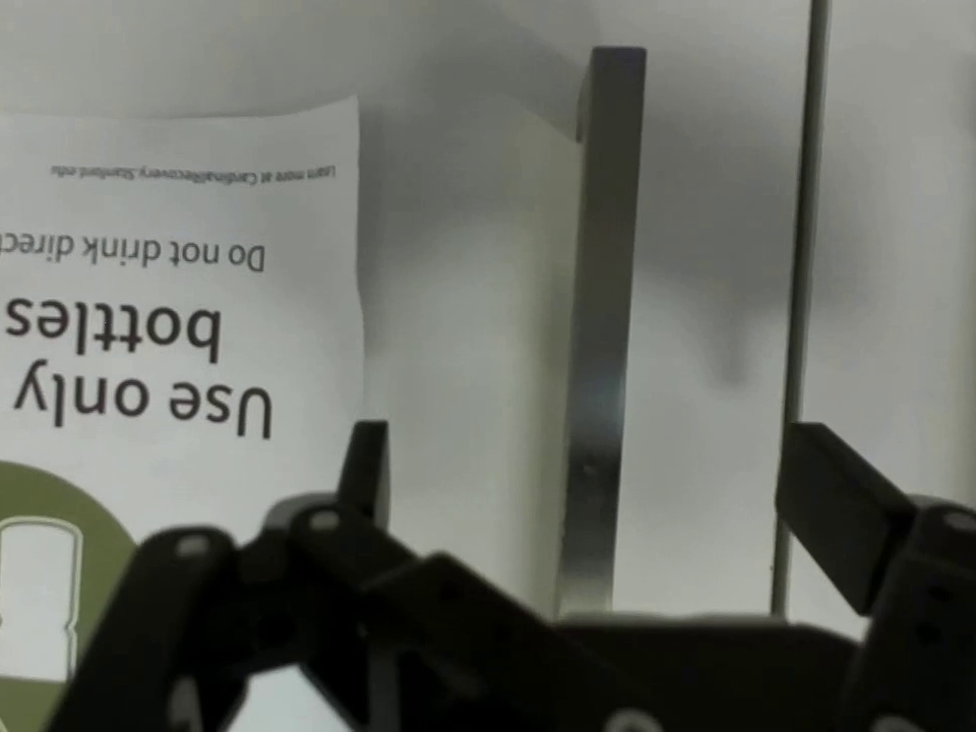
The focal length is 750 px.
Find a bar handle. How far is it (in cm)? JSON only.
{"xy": [604, 304], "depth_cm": 17.5}
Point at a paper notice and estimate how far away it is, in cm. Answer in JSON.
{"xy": [193, 340], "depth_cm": 20.0}
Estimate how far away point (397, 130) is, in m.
0.200
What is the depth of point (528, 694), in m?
0.074
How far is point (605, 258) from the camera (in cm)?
17.6
